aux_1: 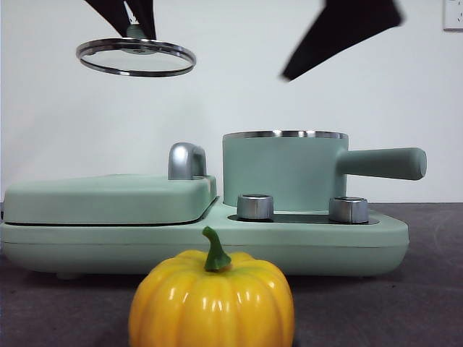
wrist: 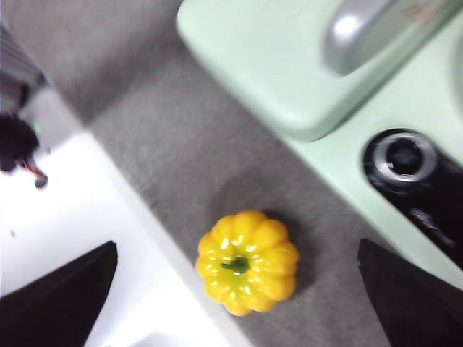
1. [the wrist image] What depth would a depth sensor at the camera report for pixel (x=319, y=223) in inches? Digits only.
11.4
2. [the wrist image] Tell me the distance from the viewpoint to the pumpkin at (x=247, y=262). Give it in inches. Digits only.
9.8
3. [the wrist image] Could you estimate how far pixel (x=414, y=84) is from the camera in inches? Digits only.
9.3
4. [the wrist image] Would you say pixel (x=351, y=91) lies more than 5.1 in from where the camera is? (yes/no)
yes
